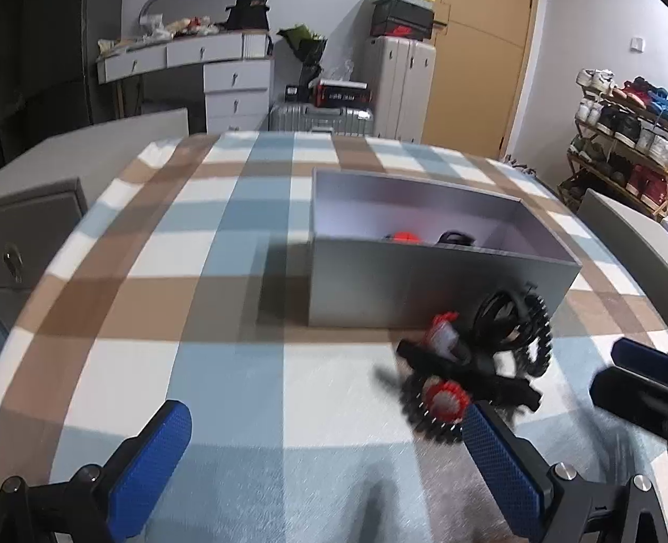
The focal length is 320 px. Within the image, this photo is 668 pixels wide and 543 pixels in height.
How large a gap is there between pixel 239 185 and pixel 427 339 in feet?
0.891

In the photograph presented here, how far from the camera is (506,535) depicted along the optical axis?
9.8cm

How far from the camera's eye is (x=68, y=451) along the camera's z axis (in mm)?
105

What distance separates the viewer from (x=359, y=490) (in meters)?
0.119

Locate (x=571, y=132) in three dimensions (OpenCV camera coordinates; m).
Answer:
(1.517, -0.957, 1.533)

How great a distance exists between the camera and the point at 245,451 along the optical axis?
129mm

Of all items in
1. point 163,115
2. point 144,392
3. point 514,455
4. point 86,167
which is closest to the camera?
point 514,455

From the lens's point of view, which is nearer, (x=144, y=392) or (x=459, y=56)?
(x=144, y=392)

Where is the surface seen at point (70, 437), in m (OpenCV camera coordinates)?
(-0.141, 0.082, 0.111)

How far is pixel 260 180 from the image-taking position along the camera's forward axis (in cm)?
36.5

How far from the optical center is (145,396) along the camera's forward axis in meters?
0.142

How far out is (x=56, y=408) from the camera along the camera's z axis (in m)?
0.122

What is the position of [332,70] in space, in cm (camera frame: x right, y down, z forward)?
(-0.2, -111.0, 153.9)

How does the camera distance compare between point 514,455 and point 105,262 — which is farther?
point 105,262

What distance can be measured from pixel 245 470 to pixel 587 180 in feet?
6.354

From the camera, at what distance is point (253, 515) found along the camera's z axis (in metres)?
0.104

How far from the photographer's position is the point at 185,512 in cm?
9.9

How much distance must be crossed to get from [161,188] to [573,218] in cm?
61.2

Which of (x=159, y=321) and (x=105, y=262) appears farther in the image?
(x=105, y=262)

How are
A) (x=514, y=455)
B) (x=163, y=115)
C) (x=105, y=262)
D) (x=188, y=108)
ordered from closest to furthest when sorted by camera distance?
(x=514, y=455) → (x=105, y=262) → (x=163, y=115) → (x=188, y=108)

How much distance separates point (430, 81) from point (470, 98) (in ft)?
2.459

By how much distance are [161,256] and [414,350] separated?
20.6 cm

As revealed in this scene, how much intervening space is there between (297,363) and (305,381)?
1.2 centimetres
